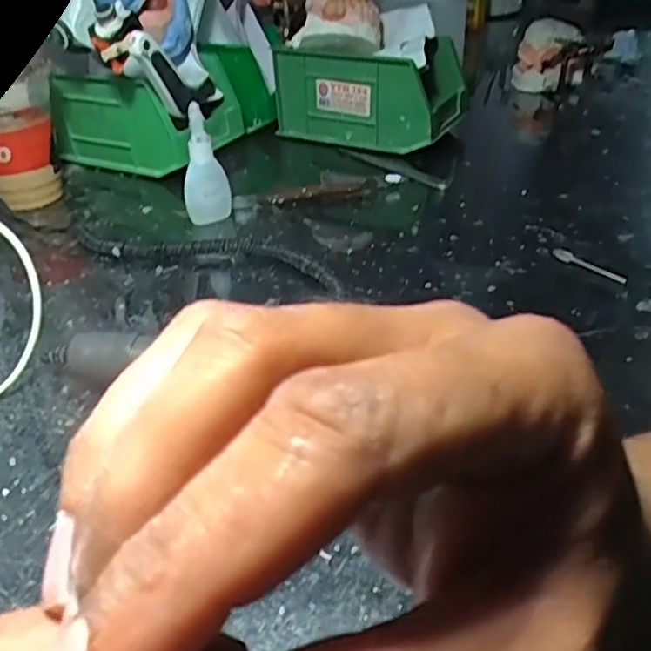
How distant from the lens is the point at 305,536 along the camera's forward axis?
78 mm

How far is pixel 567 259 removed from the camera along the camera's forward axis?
1.415 ft

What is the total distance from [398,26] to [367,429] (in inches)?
25.22

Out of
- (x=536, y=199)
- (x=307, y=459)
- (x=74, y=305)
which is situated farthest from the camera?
(x=536, y=199)

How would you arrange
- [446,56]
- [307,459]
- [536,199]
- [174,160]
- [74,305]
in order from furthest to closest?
[446,56], [174,160], [536,199], [74,305], [307,459]

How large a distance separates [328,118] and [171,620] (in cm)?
61.7

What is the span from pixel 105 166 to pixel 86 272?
0.662ft

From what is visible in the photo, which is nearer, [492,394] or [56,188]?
[492,394]

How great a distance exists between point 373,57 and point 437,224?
0.208m

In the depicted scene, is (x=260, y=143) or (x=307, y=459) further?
(x=260, y=143)

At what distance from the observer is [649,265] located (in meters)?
0.422

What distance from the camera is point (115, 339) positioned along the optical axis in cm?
33.4

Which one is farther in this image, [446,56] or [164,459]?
[446,56]

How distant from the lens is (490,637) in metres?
0.096

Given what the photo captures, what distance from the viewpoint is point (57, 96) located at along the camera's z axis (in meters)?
0.591

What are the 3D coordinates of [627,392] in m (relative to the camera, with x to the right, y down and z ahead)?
(0.152, 0.033, 0.324)

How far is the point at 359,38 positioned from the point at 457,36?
1.014 feet

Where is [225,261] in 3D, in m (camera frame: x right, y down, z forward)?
(-0.070, -0.045, 0.455)

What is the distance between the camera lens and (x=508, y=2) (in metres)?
1.361

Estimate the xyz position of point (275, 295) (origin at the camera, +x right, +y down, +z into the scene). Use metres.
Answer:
(-0.033, -0.020, 0.420)

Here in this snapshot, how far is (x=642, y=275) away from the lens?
0.411 metres

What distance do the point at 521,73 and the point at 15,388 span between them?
0.728 metres

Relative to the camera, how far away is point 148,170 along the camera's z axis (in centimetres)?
58.8
